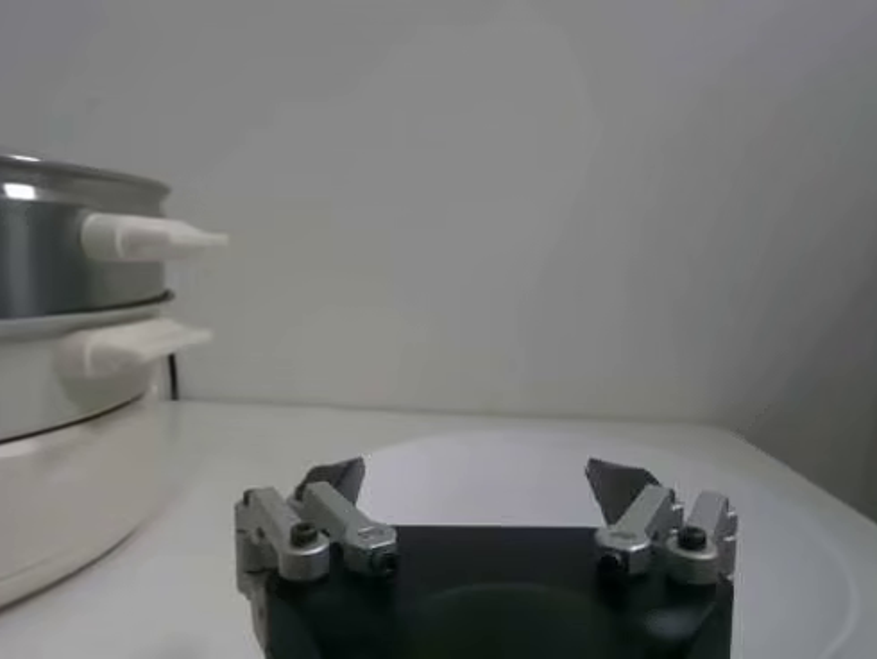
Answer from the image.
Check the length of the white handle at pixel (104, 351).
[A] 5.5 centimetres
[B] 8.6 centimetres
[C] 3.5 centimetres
B
